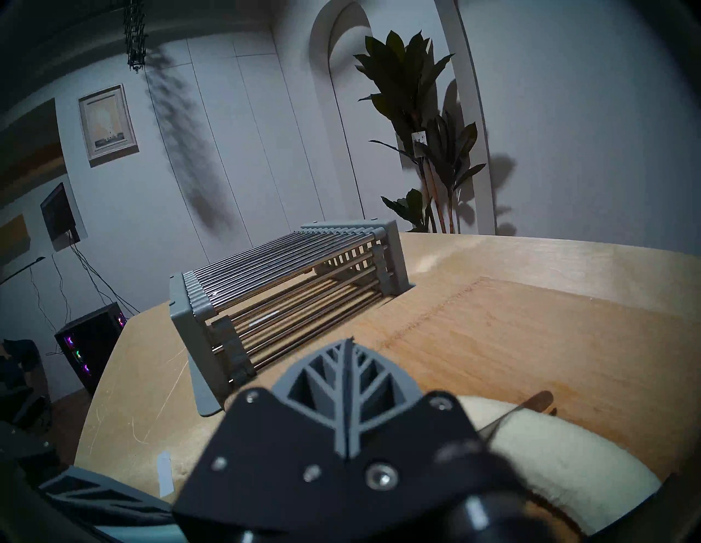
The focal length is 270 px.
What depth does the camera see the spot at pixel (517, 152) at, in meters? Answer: Somewhere near 1.26 m.
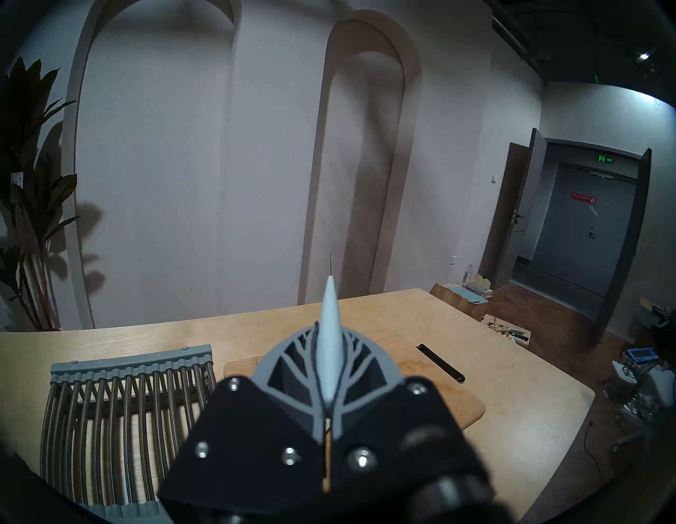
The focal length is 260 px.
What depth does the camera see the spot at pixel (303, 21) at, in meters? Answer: Somewhere near 1.21 m.
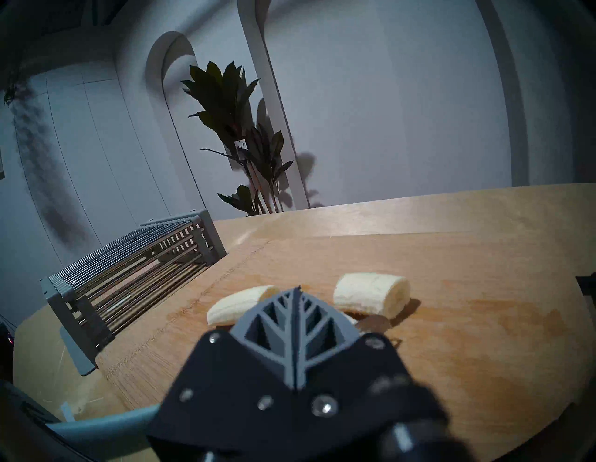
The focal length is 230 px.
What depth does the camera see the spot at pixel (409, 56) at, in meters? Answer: Somewhere near 0.96 m.
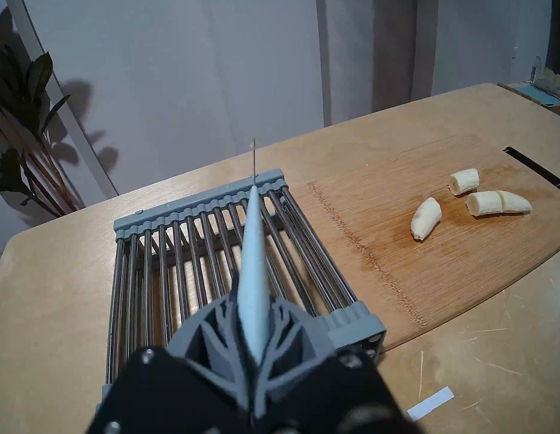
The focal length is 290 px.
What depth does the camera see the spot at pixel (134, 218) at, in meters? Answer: Somewhere near 0.32 m.
